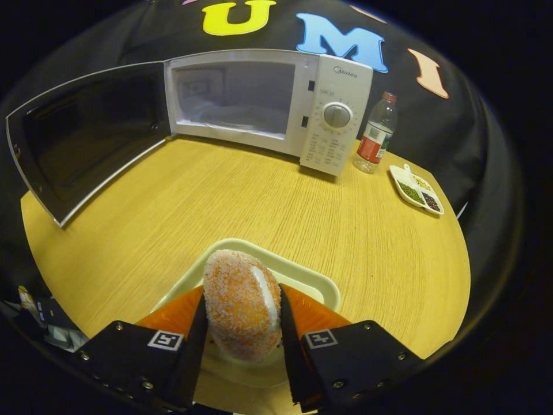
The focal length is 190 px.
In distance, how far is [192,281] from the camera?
0.517 feet

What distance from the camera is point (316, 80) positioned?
0.213 m

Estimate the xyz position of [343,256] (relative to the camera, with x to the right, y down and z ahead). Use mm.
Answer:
(89, 70, 221)

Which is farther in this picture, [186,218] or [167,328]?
[186,218]

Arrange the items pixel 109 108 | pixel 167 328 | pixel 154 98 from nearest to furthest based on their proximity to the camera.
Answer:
pixel 167 328
pixel 109 108
pixel 154 98

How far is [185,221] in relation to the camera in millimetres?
214

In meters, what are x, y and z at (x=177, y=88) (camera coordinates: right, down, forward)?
(-0.201, -0.307, 0.281)

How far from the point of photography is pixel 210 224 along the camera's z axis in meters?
0.220

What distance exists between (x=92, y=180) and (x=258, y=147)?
34.5 cm

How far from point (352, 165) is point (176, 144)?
0.417m

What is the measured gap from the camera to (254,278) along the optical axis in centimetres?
11.3

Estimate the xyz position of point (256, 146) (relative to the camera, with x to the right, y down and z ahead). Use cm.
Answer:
(-3.7, -14.0, 35.0)

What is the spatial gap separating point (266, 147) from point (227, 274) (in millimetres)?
300

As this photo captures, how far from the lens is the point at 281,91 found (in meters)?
0.280

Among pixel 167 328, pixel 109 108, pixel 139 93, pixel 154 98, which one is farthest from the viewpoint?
pixel 154 98

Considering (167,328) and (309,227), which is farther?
(309,227)

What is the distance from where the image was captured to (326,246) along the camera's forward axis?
228 millimetres

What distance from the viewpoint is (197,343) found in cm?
6.4

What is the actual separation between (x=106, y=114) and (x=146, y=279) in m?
0.321

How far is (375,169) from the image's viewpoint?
1.306 ft

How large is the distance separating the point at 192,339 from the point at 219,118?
41.7 centimetres

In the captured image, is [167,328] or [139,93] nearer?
[167,328]

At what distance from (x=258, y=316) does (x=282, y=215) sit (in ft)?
0.561
